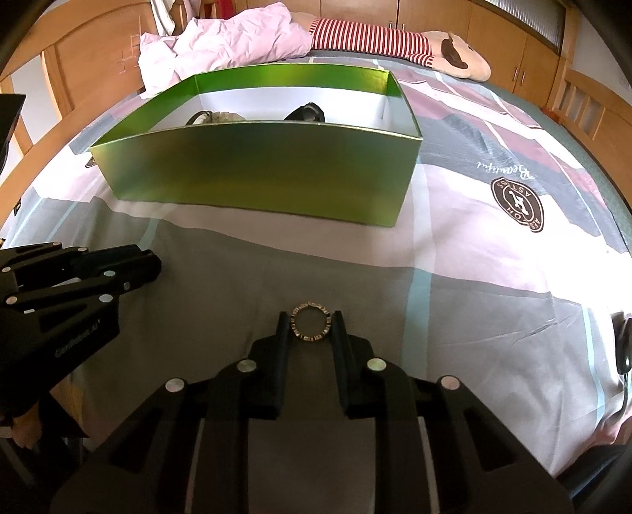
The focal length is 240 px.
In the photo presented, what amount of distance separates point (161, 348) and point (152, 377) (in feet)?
0.063

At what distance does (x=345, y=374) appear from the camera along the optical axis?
3.01 inches

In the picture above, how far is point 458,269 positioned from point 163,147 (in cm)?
22.3

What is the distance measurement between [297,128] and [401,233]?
0.328ft

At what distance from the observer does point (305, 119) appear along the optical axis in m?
0.233

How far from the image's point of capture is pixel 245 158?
0.137 meters

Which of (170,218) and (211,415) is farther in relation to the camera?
(170,218)

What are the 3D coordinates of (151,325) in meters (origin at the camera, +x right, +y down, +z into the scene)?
(-0.100, 0.043, 0.123)

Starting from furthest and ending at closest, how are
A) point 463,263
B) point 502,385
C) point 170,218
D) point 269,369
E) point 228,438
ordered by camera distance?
point 170,218 → point 463,263 → point 502,385 → point 269,369 → point 228,438

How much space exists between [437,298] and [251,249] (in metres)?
0.123

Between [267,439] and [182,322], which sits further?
[182,322]

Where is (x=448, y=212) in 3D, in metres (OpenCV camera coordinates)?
(0.113, -0.037, 0.178)

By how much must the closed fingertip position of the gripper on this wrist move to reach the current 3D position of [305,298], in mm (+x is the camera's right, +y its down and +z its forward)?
(-5, -13, 8)

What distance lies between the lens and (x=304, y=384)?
109 millimetres

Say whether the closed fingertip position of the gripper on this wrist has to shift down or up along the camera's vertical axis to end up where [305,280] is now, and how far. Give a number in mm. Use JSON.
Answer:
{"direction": "up", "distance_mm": 23}

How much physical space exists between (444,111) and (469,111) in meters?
0.153

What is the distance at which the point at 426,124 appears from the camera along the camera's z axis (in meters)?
0.278

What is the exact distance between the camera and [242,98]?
276 millimetres

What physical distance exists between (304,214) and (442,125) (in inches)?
10.91

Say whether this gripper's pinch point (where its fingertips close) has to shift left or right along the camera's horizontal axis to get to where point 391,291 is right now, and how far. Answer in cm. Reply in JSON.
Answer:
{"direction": "right", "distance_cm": 4.6}

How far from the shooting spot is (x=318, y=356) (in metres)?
0.118

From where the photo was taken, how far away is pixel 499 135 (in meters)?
0.298

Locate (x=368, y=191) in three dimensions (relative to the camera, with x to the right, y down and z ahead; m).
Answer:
(0.034, -0.040, 0.144)

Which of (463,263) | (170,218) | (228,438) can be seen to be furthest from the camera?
(170,218)

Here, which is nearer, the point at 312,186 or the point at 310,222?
the point at 312,186

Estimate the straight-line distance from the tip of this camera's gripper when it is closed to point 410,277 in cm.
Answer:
6.7

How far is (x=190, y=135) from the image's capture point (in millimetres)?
125
